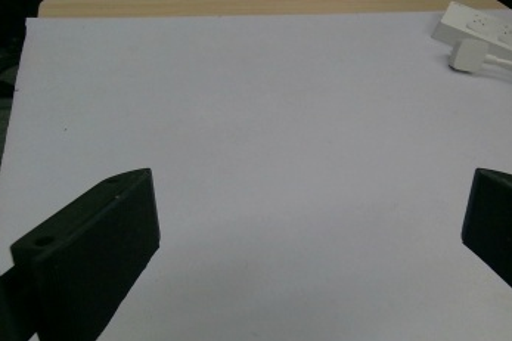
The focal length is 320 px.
Input: Going by the picture, should the plug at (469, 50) be shifted right or left to make it less off-centre?
Output: left
Input: Pushing the plug from its left side in the image, would it travel toward the edge or the middle of the photo?
Output: the edge
